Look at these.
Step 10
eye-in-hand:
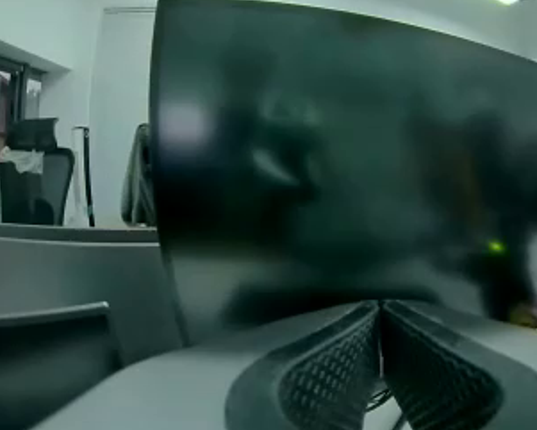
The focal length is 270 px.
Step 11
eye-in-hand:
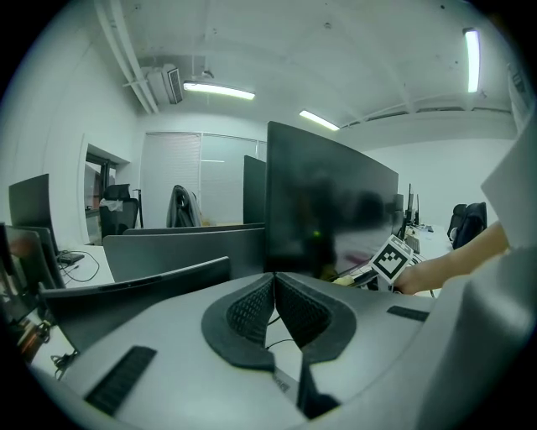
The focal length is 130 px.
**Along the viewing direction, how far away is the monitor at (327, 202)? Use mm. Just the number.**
253

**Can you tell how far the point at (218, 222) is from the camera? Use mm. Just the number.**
2491

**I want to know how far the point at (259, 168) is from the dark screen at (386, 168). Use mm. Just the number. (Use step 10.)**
95

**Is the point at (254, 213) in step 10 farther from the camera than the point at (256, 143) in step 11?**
No.

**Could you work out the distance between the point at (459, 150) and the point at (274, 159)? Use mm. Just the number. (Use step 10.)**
156

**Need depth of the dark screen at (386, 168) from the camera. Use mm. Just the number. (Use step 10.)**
188

